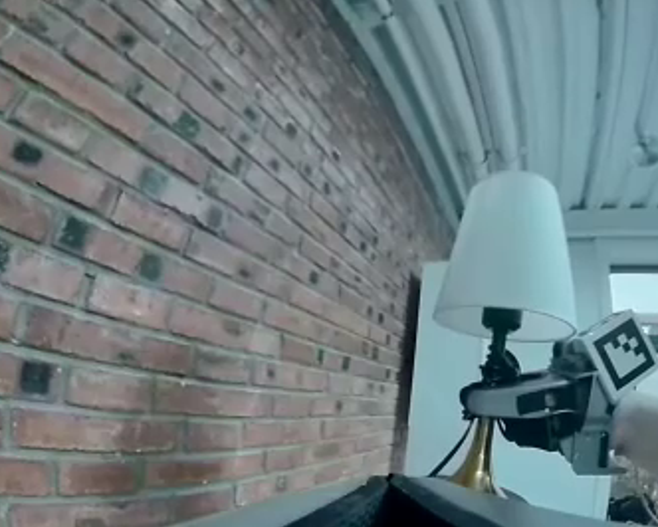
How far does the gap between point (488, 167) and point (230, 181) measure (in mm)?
1372

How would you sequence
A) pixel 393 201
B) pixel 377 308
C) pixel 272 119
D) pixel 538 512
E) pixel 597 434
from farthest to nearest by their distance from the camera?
pixel 393 201 > pixel 377 308 > pixel 272 119 > pixel 597 434 > pixel 538 512

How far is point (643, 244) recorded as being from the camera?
1638 mm

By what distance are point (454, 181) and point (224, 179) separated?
134.4cm

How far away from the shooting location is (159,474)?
13.99 inches

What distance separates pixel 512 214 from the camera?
0.287 metres

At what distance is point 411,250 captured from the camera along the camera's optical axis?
125.6 centimetres

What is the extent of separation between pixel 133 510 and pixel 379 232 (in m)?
0.958

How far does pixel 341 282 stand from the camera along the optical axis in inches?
31.90

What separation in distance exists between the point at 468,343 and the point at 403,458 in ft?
1.853

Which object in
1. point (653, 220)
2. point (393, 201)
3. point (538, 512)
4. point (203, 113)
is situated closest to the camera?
point (538, 512)

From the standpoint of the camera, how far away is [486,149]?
4.490ft

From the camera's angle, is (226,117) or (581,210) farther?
(581,210)

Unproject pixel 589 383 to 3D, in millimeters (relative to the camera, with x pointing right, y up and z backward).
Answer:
(227, -96, -188)

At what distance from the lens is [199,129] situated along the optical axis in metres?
0.506

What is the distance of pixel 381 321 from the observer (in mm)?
974

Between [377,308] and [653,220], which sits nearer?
[377,308]

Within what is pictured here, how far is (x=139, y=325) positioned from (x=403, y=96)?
1291 mm

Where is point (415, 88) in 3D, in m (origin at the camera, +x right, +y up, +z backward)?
(0.311, 0.701, -1.113)

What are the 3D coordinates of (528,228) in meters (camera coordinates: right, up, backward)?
(0.202, 0.044, -0.274)

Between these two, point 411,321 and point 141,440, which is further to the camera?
point 411,321

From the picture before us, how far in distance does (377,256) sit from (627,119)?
5.545 ft

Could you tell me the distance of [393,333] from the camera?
3.439 feet
